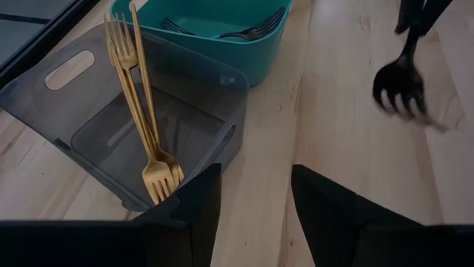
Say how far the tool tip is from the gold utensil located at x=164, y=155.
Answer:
Approximately 12.9 centimeters
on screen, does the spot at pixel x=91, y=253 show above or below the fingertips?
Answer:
Below
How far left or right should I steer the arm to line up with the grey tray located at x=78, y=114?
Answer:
19.2 centimeters to the left
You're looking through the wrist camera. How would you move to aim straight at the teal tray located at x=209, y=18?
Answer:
5.5 centimeters to the left; 10.0 centimeters up
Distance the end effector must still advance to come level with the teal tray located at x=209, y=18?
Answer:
Approximately 30.8 centimeters
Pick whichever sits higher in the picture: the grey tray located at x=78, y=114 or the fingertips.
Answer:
The grey tray located at x=78, y=114
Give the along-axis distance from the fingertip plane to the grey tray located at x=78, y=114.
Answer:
Approximately 16.4 centimeters
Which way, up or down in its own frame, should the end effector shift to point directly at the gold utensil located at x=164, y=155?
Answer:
Down
